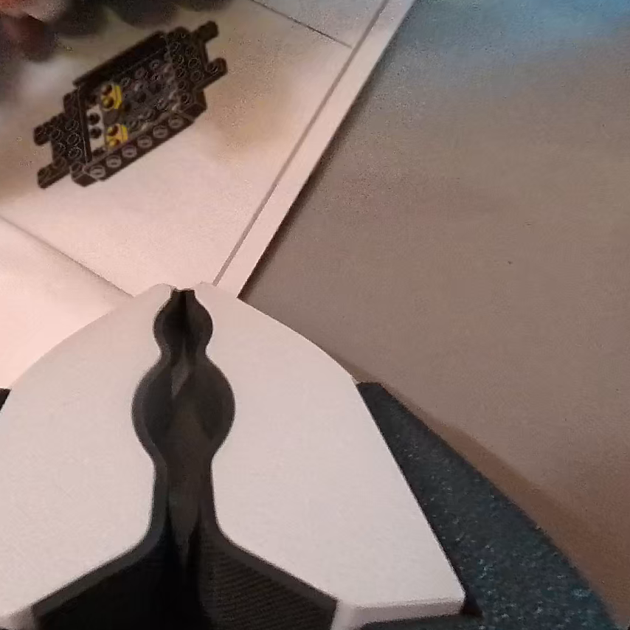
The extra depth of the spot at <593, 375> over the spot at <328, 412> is 3.0 inches.
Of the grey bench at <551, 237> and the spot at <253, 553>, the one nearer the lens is the spot at <253, 553>.
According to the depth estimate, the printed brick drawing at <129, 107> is 6.2 inches from the camera.
